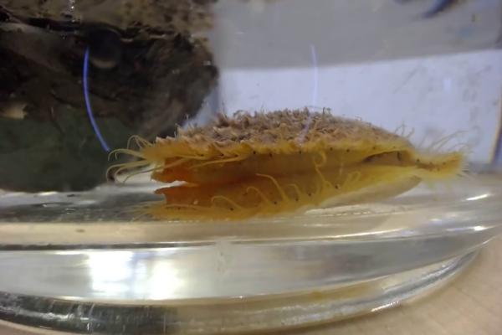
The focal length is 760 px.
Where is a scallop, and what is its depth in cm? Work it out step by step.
Position in the image: (282, 164)
Edge pixels: (111, 167), (463, 157)
Apparent size = √((463 - 111)² + (167 - 157)²) = 352 px
Physical size ≈ 7.3 cm
Depth = focal length · physical size / apparent size = 760 · 7.3 / 352 = 15.8 cm
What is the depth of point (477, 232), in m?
0.17
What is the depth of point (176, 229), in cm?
15.4
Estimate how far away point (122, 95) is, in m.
0.19
